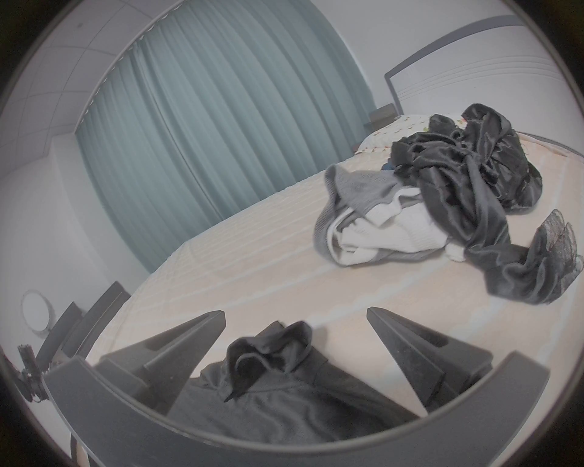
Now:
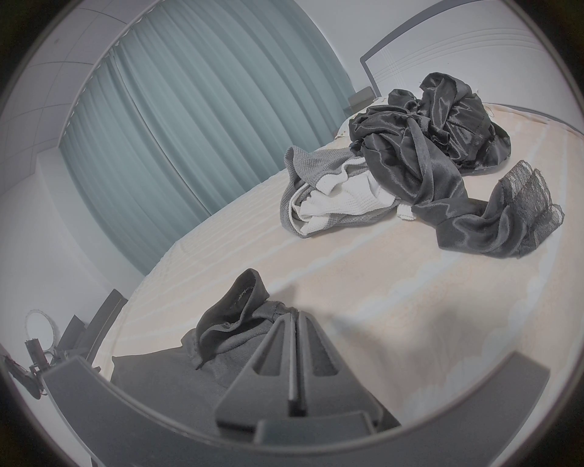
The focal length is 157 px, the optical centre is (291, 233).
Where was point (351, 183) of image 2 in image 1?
[406, 218]
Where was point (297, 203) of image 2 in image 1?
[339, 229]
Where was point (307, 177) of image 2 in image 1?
[356, 203]
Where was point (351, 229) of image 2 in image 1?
[397, 264]
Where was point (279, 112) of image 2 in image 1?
[300, 122]
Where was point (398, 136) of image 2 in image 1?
[457, 174]
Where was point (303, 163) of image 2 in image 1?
[349, 186]
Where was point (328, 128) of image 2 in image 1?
[347, 142]
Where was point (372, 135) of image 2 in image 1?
[432, 168]
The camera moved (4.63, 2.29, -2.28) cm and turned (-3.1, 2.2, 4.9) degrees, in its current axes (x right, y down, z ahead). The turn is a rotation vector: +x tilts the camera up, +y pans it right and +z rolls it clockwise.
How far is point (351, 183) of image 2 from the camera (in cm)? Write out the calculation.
In image 1: (406, 218)
Lens distortion: too large to triangulate
Estimated depth ≈ 17.2 cm
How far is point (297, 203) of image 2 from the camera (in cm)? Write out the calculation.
In image 1: (339, 229)
Lens distortion: small
With the camera's turn undone = (339, 229) rotated by (3.1, -2.2, -4.9) degrees = (332, 217)
Disparity in x = 332 - 297 = 35 px
Pixels from centre = 332 - 291 = 41 px
Depth = (focal length × move right - pixels from centre × move ahead) / disparity = (157 × 4.63 - 41 × (-2.28)) / 35 = (726.91 - (-93.48)) / 35 = 820.39 / 35 = 23.4 cm
